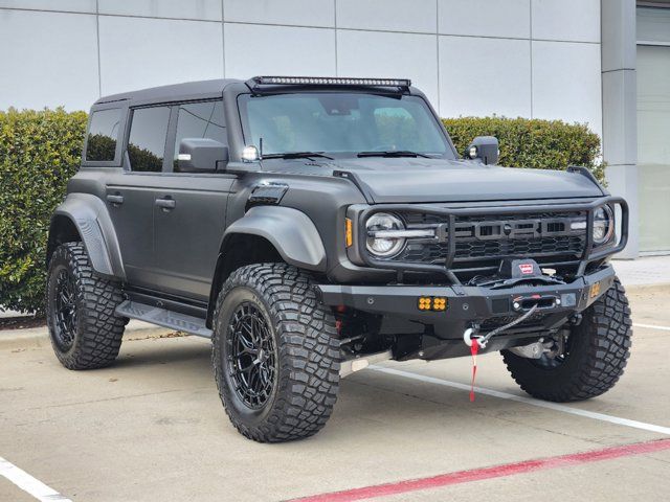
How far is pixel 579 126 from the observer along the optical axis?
574 inches

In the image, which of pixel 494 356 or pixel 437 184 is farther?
pixel 494 356

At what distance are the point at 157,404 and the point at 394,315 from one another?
216 cm

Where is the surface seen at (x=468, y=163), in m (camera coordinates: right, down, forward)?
(0.84, -0.55, 7.18)

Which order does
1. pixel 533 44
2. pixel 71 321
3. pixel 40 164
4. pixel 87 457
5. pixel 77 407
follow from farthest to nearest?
pixel 533 44 > pixel 40 164 > pixel 71 321 > pixel 77 407 > pixel 87 457

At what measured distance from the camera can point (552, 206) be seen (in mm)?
6195

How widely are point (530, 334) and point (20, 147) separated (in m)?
5.88

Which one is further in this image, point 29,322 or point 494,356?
point 29,322

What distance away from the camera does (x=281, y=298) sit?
5.95 meters

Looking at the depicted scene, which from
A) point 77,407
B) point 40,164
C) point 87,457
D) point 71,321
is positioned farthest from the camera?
point 40,164

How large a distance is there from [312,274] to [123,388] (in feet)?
7.91

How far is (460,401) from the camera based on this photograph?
24.0ft

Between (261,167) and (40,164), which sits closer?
(261,167)

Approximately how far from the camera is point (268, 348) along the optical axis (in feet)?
20.0

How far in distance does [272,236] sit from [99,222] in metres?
2.79

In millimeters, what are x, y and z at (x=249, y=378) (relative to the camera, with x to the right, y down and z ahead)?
(-474, 707, 6305)

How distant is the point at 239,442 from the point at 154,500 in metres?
1.13

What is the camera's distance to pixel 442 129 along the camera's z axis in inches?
307

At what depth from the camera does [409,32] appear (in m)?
15.6

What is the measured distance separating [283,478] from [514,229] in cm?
183

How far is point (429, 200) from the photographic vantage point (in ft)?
19.5

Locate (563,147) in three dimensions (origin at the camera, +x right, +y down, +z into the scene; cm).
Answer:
(286, -129, 1417)

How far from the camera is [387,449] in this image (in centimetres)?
600
